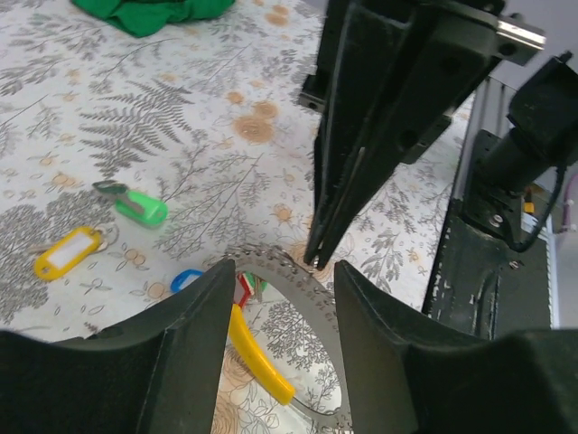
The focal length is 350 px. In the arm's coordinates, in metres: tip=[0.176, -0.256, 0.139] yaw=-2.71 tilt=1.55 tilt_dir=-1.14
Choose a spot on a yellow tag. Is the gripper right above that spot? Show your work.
Yellow tag: at (68, 251)
Spot straight below the gripper: (244, 345)
Offset right in the image ≈ -0.132 m
Offset up in the image ≈ 0.063 m
Image right, in the arm's axes = (cos(yaw), sin(yaw)) = (cos(-2.71), sin(-2.71)) = (-0.908, -0.418)
Image up, in the arm's axes = (-sin(yaw), cos(yaw)) = (0.418, -0.908)
Move = offset right × image right + offset up × image up = -0.132 × (-0.908, -0.418) + 0.063 × (0.418, -0.908) = (0.146, -0.002) m
Goal = tip + move = (0.176, -0.256) + (0.146, -0.002) = (0.322, -0.258) m
Length of the move = √(0.146² + (-0.002)²) = 0.146 m
Lined up (within 0.02 m)? 0.146 ≥ 0.02, so no
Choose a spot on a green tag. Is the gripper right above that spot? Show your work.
Green tag: at (135, 206)
Spot straight below the gripper: (244, 345)
Offset right in the image ≈ -0.096 m
Offset up in the image ≈ 0.108 m
Image right, in the arm's axes = (cos(yaw), sin(yaw)) = (cos(-2.71), sin(-2.71)) = (-0.908, -0.418)
Image up, in the arm's axes = (-sin(yaw), cos(yaw)) = (0.418, -0.908)
Move = offset right × image right + offset up × image up = -0.096 × (-0.908, -0.418) + 0.108 × (0.418, -0.908) = (0.132, -0.058) m
Goal = tip + move = (0.176, -0.256) + (0.132, -0.058) = (0.308, -0.314) m
Length of the move = √(0.132² + (-0.058)²) = 0.144 m
Lined up (within 0.02 m)? 0.144 ≥ 0.02, so no
